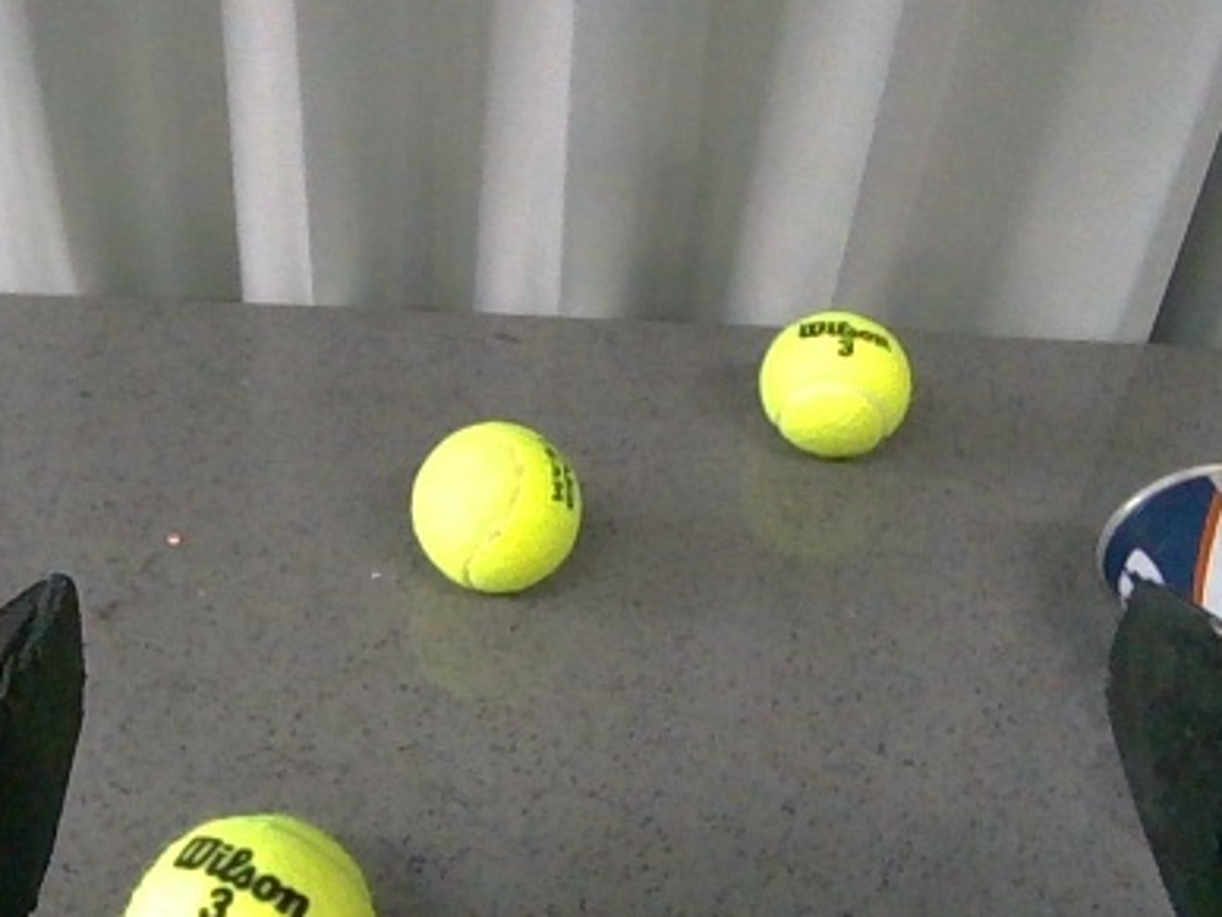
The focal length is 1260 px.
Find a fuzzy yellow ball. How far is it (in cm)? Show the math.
Pixel: (833, 373)
Endpoints: (769, 350), (901, 416)
Size in the image = √((901 - 769)² + (416 - 350)²) = 148 px
Physical size ≈ 6.8 cm
Distance from the camera = focal length × physical size / size in the image = 1260 × 6.8 / 148 = 57.9 cm
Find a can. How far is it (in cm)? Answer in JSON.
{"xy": [1217, 530], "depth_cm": 42.2}
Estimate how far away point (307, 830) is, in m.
0.341
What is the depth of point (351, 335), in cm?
67.9
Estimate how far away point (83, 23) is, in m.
0.631
